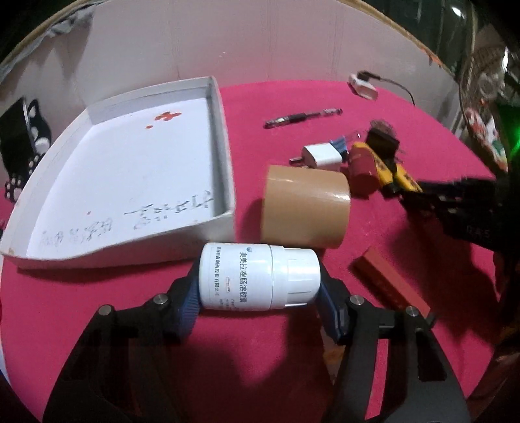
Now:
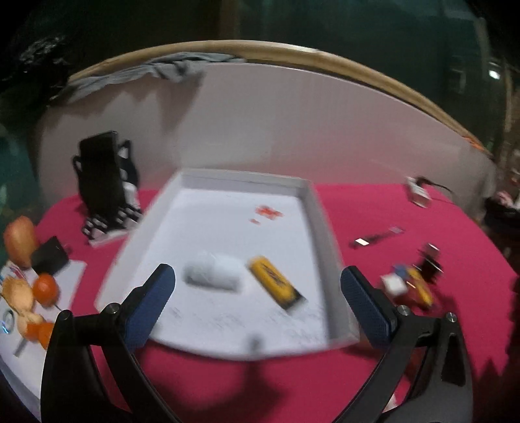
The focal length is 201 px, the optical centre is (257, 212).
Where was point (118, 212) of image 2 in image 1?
[29, 164]
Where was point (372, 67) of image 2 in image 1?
out of view
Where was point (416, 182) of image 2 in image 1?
[360, 77]
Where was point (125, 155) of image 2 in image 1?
[33, 114]
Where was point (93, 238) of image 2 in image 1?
[14, 199]
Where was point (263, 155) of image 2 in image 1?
[163, 67]
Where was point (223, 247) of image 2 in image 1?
[111, 158]
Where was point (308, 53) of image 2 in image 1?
out of view
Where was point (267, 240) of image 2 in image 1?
[157, 139]
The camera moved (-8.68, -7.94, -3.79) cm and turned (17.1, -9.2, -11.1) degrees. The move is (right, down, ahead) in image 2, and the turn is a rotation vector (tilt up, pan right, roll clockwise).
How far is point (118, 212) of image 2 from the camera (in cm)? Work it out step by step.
In image 1: (29, 164)
Lens distortion: too large to triangulate
Estimated depth ≈ 24.3 cm
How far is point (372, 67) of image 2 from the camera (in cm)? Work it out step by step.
In image 1: out of view, so can't triangulate
Estimated depth ≈ 47.8 cm
